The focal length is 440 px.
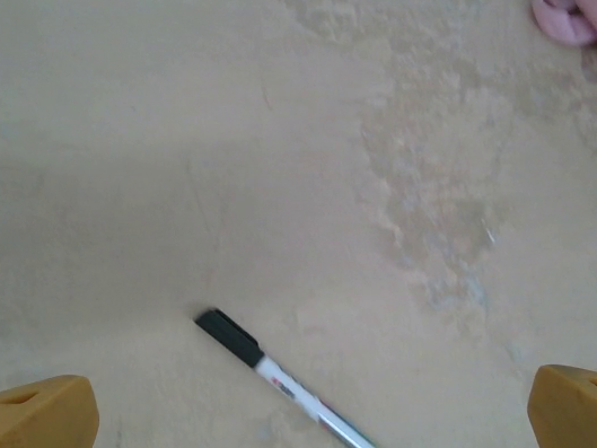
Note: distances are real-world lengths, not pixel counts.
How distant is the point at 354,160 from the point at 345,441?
0.576ft

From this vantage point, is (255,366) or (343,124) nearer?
(255,366)

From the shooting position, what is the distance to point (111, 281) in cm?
24.4

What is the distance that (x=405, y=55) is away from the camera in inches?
13.69

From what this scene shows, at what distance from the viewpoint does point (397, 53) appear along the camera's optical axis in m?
0.347

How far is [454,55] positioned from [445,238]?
16.3 centimetres

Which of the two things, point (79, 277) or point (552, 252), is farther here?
point (552, 252)

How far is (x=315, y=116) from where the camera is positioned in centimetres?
31.0

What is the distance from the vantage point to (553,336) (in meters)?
0.286

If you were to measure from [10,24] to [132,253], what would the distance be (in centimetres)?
17.9

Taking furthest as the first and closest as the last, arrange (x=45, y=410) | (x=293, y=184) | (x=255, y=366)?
1. (x=293, y=184)
2. (x=255, y=366)
3. (x=45, y=410)

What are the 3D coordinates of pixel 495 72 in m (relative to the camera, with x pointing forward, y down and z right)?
(0.361, -0.125, 0.163)

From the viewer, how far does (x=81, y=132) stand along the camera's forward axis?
0.271 metres

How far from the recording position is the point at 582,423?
2.98 inches

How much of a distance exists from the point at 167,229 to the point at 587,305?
28.5cm

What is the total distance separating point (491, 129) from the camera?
33.9cm

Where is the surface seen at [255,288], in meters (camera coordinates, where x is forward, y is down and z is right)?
(0.258, 0.038, -0.025)

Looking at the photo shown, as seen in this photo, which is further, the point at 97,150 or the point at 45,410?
the point at 97,150

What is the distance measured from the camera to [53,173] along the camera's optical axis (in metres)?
0.259

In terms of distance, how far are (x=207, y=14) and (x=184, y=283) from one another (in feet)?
0.662

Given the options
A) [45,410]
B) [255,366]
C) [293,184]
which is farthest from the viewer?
[293,184]

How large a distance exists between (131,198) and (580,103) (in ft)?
1.202

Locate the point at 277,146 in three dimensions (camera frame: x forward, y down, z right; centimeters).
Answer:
(29.5, -5.2, -1.4)
